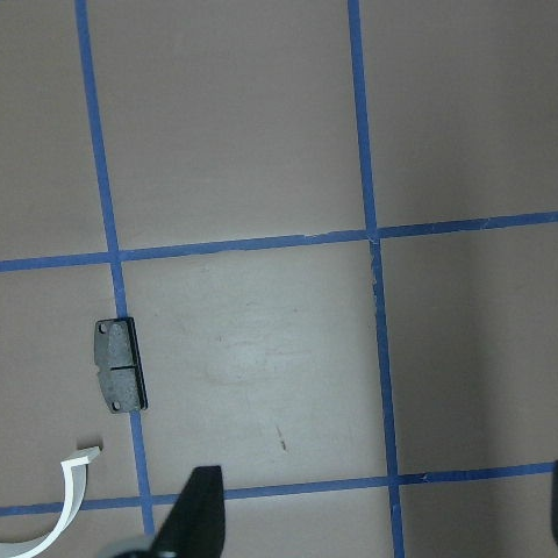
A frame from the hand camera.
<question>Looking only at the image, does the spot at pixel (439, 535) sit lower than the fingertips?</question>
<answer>yes</answer>
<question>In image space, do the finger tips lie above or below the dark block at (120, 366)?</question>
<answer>below</answer>
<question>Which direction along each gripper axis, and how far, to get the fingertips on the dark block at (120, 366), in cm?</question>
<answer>left by 22.0, down by 5.8 and forward by 33.7</answer>
